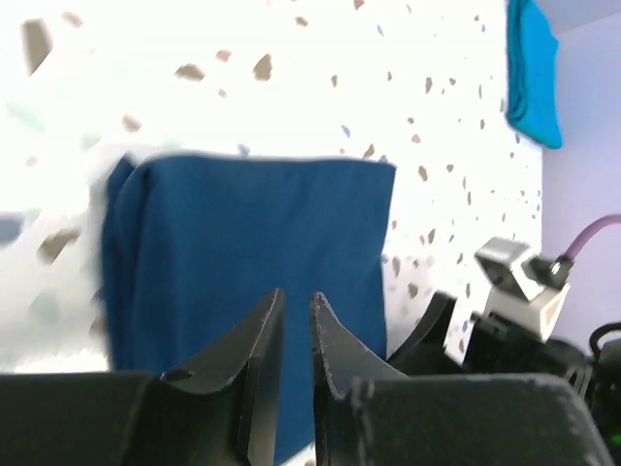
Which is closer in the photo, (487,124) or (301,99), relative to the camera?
(301,99)

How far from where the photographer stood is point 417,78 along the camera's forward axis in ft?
1.33

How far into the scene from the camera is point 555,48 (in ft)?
2.21

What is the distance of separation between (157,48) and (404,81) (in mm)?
255

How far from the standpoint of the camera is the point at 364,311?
0.31m

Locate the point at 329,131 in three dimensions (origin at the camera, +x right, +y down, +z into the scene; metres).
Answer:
(0.011, -0.087, 0.316)

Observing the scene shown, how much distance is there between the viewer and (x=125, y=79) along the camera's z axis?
8.19 inches

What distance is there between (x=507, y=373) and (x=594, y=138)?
1.982 ft

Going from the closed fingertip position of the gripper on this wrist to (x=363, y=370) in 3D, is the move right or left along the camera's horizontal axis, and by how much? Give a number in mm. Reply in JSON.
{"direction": "right", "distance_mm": 17}

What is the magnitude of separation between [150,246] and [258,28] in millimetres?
175

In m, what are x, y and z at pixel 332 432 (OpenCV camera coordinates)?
(0.002, 0.027, 0.051)

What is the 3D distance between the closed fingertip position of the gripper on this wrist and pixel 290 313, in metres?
0.12

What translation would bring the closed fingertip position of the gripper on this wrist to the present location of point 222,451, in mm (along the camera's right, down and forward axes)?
(-6, 9, -90)

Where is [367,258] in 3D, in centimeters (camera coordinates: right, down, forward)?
(4.0, 1.8, 29.8)

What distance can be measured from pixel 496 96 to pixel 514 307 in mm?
389

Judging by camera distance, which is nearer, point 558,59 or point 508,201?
point 508,201

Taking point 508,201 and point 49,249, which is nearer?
point 49,249

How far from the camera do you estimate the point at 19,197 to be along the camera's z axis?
6.94 inches

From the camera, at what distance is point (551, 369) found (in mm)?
226

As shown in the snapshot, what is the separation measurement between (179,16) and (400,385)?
0.26 meters

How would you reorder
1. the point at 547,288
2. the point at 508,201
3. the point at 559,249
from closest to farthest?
the point at 547,288 → the point at 508,201 → the point at 559,249

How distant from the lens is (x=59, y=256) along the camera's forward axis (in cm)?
18.7

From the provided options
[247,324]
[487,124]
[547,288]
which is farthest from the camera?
[487,124]

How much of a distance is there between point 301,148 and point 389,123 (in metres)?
0.12

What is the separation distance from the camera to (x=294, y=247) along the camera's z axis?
0.862 ft

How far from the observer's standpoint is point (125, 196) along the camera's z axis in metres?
0.19

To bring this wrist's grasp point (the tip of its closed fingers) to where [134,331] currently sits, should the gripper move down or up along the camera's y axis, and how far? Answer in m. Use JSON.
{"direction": "down", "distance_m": 0.025}
